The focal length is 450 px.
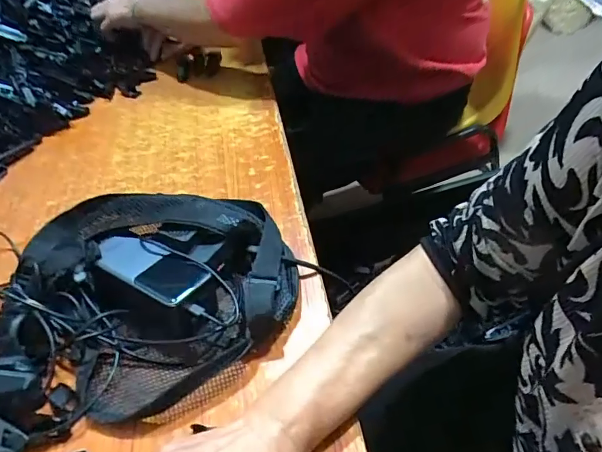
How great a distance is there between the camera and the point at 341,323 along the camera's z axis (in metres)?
0.38

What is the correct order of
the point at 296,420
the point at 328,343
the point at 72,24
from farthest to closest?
1. the point at 72,24
2. the point at 328,343
3. the point at 296,420

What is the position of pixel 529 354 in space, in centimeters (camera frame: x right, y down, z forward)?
(16.5, 9.3, 32.4)

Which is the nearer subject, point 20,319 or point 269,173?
point 20,319

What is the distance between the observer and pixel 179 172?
61.6 cm

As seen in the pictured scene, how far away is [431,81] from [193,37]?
433 mm

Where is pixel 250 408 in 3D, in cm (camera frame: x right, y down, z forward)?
(-4.0, 14.4, 35.4)

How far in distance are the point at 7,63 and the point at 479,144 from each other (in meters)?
0.97

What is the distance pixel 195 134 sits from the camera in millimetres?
684

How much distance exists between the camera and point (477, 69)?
853 millimetres

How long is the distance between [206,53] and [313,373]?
26.14 inches

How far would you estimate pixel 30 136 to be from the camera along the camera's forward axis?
701 mm

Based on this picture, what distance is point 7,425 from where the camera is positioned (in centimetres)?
37.0

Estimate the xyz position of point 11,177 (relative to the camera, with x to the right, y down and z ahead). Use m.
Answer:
(-0.404, -0.067, 0.624)

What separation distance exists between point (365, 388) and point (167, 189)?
380 mm

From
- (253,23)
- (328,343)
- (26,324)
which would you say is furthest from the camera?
(253,23)

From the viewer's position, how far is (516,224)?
321 mm

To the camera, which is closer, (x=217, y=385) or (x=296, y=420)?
(x=296, y=420)

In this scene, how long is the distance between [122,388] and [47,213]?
30.2 centimetres

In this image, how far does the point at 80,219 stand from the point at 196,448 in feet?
1.00

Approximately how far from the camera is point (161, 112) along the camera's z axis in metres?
0.73

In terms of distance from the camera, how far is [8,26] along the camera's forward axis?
83.3 cm
